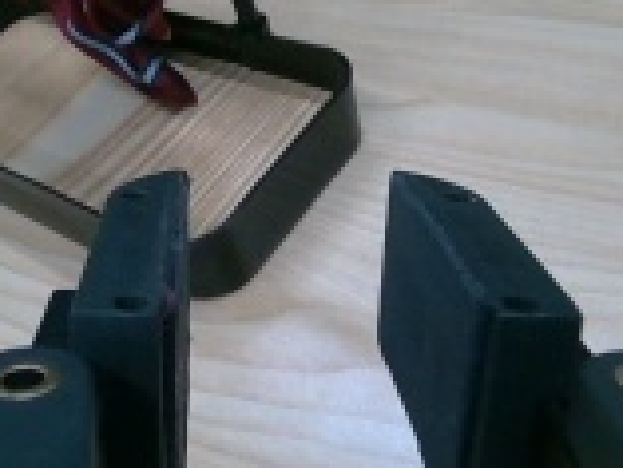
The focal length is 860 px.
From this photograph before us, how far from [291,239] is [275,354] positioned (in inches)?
1.76

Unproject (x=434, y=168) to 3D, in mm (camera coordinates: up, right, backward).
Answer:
(22, 41, -298)

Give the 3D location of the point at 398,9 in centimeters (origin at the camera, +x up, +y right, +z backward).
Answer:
(9.3, 3.5, -36.0)

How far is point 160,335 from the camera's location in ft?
0.253

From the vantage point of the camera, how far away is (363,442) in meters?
0.239

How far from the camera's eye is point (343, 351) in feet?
0.847

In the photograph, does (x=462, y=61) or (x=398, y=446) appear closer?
(x=398, y=446)

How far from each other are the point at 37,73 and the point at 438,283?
31.7 cm

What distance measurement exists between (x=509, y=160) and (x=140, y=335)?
0.236m

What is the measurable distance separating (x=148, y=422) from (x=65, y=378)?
0.010m

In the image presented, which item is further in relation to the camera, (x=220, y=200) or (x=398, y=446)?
(x=220, y=200)

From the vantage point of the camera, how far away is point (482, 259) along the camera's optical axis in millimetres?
87

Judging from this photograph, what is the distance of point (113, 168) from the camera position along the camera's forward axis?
1.041 feet

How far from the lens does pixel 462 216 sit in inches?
3.83

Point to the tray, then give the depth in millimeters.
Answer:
[279, 184], 275 millimeters

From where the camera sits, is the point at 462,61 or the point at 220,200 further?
the point at 462,61

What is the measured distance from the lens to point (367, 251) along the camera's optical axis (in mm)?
280

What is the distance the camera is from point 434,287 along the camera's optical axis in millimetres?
92
